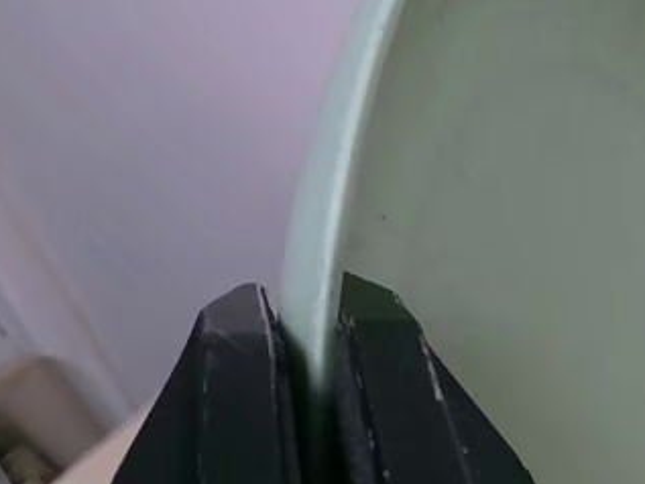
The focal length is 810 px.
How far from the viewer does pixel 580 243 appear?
0.152 metres

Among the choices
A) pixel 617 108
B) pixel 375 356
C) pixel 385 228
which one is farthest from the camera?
pixel 617 108

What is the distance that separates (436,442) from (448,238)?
2.32 inches

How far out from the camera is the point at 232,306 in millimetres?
79

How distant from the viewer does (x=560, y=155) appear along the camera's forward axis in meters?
0.148

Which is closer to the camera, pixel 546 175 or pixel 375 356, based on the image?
pixel 375 356

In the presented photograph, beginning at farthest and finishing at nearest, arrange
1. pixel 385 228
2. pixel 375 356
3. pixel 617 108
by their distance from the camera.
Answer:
pixel 617 108
pixel 385 228
pixel 375 356

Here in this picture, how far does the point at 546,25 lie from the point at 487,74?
19 mm

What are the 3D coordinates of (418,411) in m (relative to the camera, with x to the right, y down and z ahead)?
(0.008, 0.015, 0.070)

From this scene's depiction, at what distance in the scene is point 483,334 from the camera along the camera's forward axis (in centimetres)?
12.8

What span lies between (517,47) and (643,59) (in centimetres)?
4.2

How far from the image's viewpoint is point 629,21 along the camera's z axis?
162mm

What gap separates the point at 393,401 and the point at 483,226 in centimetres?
6.5

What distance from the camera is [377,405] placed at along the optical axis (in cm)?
7.0

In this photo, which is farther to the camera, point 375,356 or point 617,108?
point 617,108

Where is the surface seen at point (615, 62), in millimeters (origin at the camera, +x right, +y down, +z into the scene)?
(55, -34, 162)

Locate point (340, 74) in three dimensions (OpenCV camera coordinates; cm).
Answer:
(0.2, -1.8, 8.6)

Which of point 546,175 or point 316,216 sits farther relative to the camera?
point 546,175

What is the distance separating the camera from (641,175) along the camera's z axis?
0.171 meters

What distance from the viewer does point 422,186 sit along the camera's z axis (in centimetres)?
12.0

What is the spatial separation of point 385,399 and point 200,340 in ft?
0.058

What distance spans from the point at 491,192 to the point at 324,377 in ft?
0.212

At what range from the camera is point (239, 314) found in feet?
0.255
